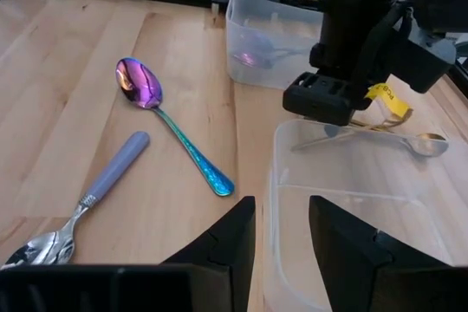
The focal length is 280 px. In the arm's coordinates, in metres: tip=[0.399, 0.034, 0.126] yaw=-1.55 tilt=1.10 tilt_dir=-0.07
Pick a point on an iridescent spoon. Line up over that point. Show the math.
Iridescent spoon: pixel (171, 130)
Going straight down, the gripper lands at: (242, 302)
Offset right in the image ≈ -0.086 m
Offset up in the image ≈ 0.165 m
Image right, in the arm's axes = (cos(yaw), sin(yaw)) = (cos(-1.55), sin(-1.55)) = (0.021, -1.000)
Image up, in the arm's axes = (-sin(yaw), cos(yaw)) = (1.000, 0.021)
Move = offset right × image right + offset up × image up = -0.086 × (0.021, -1.000) + 0.165 × (1.000, 0.021) = (0.163, 0.089) m
Goal = tip + move = (0.399, 0.034) + (0.163, 0.089) = (0.562, 0.123) m
Length of the move = √(0.163² + 0.089²) = 0.186 m
Lined up before the move (within 0.02 m)? 0.186 ≥ 0.02, so no
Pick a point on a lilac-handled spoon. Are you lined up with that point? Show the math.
Lilac-handled spoon: pixel (81, 212)
Going straight down, the gripper lands at: (242, 302)
Offset right in the image ≈ -0.134 m
Offset up in the image ≈ 0.057 m
Image right, in the arm's axes = (cos(yaw), sin(yaw)) = (cos(-1.55), sin(-1.55)) = (0.021, -1.000)
Image up, in the arm's axes = (-sin(yaw), cos(yaw)) = (1.000, 0.021)
Move = offset right × image right + offset up × image up = -0.134 × (0.021, -1.000) + 0.057 × (1.000, 0.021) = (0.054, 0.135) m
Goal = tip + move = (0.399, 0.034) + (0.054, 0.135) = (0.453, 0.169) m
Length of the move = √(0.054² + 0.135²) = 0.145 m
Lined up (within 0.02 m)? 0.145 ≥ 0.02, so no
